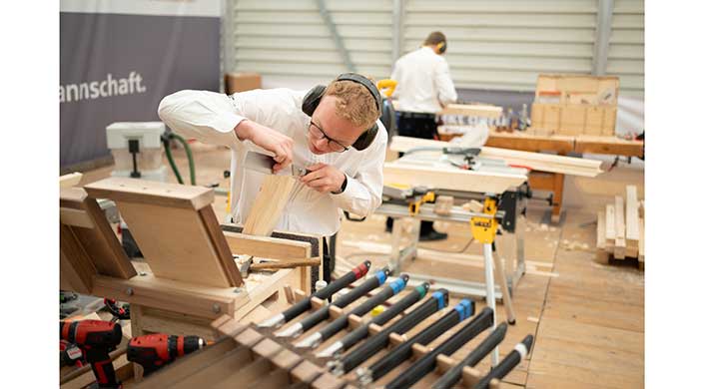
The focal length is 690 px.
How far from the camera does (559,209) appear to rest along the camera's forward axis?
5.86 metres

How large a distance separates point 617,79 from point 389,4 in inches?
137

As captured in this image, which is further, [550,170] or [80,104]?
[80,104]

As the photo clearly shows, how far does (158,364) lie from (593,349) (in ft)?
8.93

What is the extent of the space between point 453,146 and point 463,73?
4610 mm

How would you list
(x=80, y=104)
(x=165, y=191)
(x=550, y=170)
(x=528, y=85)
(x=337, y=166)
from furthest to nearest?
(x=528, y=85) > (x=80, y=104) > (x=550, y=170) > (x=337, y=166) > (x=165, y=191)

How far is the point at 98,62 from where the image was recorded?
7.05 metres

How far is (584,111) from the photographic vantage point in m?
6.31

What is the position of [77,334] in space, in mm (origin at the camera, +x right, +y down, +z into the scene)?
(-573, 293, 1440)

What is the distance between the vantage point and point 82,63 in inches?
269

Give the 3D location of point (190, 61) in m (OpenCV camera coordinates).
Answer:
(-2.04, -1.68, 8.71)

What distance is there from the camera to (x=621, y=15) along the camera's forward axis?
7.91m

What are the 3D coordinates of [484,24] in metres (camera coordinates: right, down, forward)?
(1.62, -2.08, 8.43)

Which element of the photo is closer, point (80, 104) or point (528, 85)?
point (80, 104)

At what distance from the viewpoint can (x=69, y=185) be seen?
212cm

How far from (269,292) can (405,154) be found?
9.15 feet

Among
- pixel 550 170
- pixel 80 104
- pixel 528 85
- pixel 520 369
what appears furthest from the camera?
pixel 528 85

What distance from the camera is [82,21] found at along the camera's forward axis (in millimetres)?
6824

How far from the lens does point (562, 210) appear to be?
6.25 metres

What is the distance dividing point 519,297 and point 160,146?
2.54m

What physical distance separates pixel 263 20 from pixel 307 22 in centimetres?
67

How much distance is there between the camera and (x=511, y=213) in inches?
153
